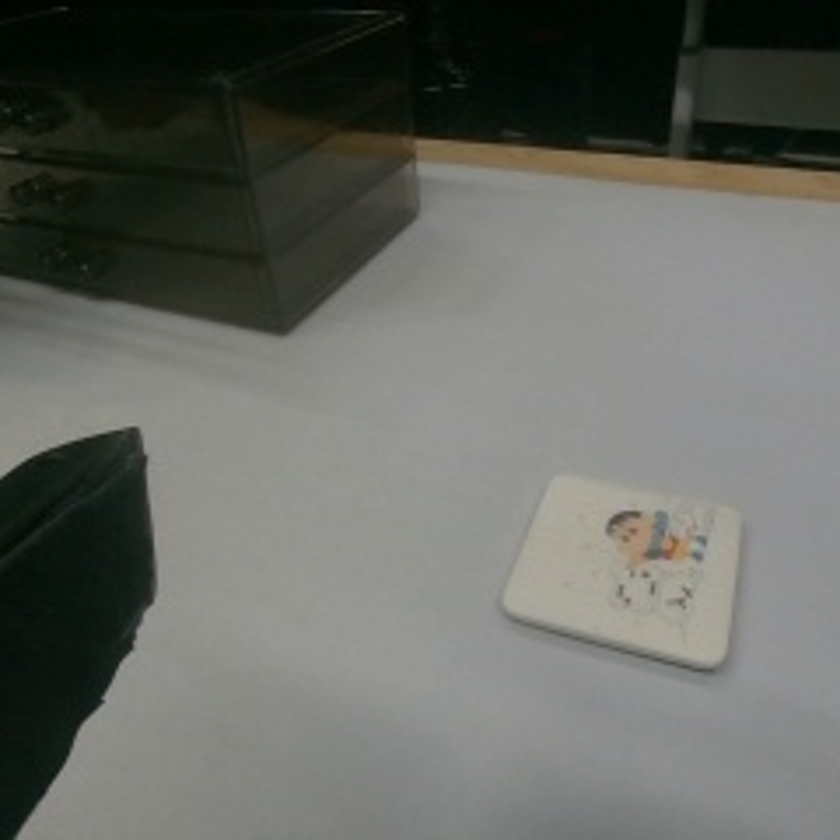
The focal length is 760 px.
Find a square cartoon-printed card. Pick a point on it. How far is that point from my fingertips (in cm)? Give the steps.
Where the fingertips would meet: pixel (496, 464), depth ≈ 11.2 cm
Square cartoon-printed card: pixel (624, 568), depth ≈ 21.0 cm
Ahead = object depth - fingertip depth = 21.0 - 11.2 = 9.8 cm
Right of the fingertips ≈ 4.3 cm
Down from the fingertips ≈ 3.5 cm
Distance = √(ahead² + right² + down²) = √(9.8² + 4.3² + 3.5²) = 11.3 cm
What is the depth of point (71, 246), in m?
0.36
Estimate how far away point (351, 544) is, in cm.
23.2
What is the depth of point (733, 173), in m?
0.48
